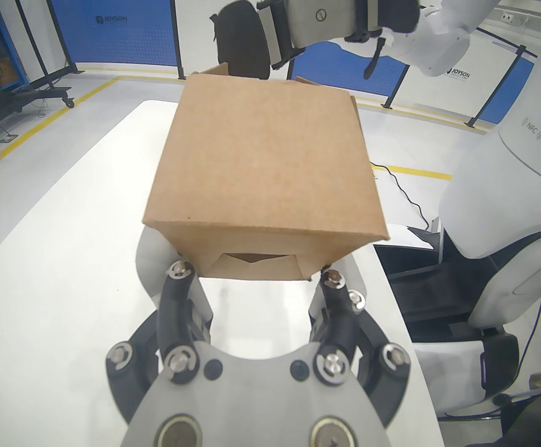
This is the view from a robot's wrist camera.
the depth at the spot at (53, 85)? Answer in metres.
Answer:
2.20
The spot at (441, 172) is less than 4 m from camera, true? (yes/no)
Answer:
yes
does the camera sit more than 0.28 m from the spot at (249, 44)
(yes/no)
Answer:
no
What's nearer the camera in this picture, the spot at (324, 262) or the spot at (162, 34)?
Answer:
spot at (324, 262)
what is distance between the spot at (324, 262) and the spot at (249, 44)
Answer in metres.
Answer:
0.18
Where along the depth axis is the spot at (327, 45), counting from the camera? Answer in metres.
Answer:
2.36
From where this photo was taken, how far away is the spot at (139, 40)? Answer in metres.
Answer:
2.35
